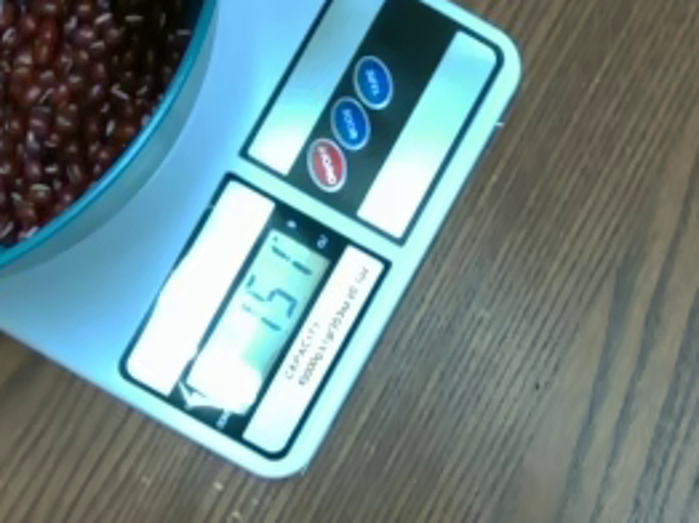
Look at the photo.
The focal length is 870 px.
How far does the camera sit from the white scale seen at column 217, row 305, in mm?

About 254 millimeters.

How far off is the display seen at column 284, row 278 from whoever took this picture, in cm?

About 25.4 centimeters.

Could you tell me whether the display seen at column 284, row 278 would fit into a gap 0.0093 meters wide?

No.

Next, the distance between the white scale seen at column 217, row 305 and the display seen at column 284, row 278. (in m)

About 0.021 meters.

